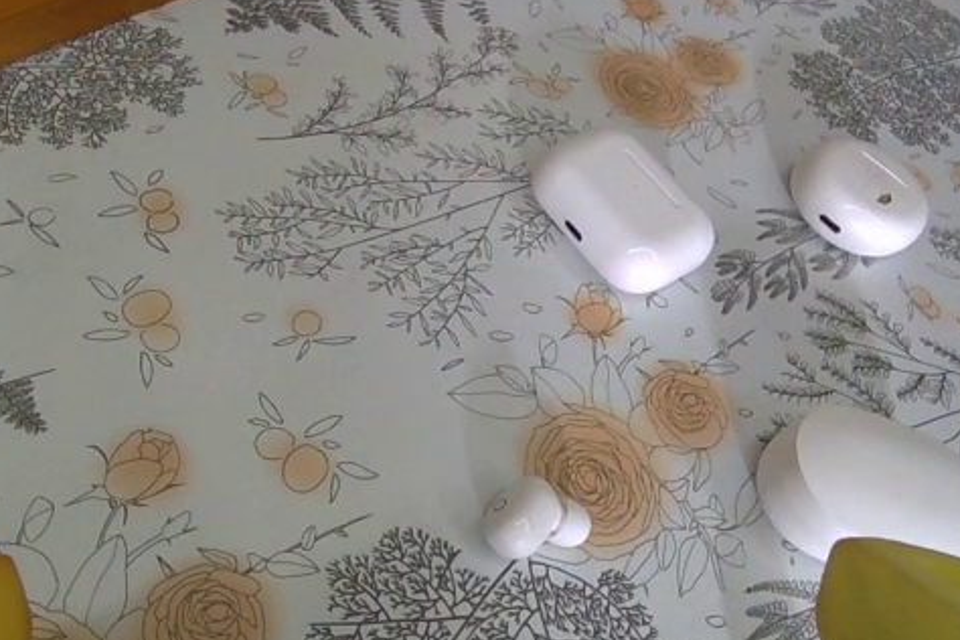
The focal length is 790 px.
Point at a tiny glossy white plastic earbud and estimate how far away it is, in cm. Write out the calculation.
Pixel: (527, 519)
Edges: (485, 526), (580, 505)
Span in pixels = sqrt((580 - 485)^2 + (526 - 505)^2) = 97 px
True span ≈ 2.5 cm
Distance = focal length * true span / span in pixels = 790 * 2.5 / 97 = 20.4 cm
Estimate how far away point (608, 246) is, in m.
0.243
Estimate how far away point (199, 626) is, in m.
0.173
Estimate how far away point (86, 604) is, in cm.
17.0
